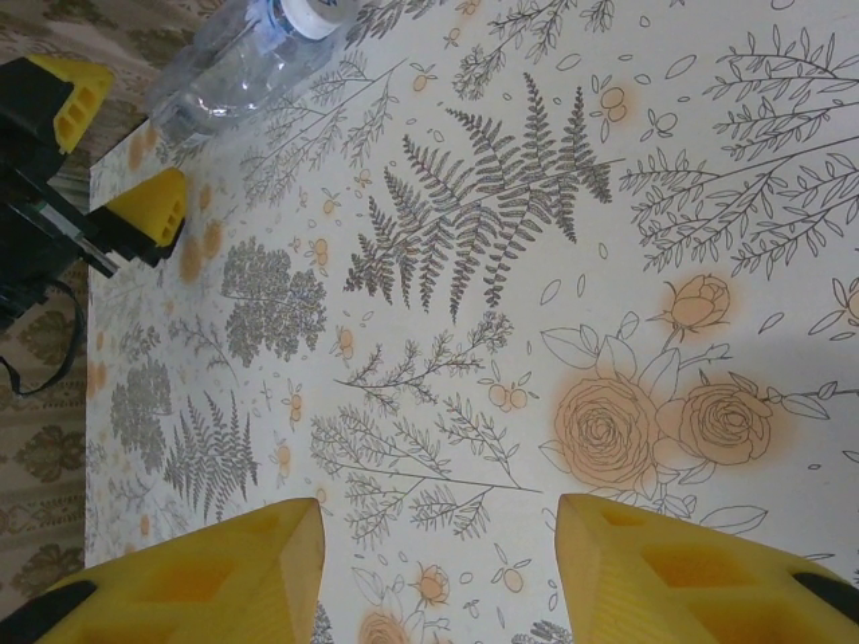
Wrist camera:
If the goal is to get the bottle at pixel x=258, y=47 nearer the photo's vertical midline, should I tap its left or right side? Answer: Left.
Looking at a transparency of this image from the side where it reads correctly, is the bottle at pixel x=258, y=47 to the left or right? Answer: Left.
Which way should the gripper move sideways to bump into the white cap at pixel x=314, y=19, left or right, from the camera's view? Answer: Left.
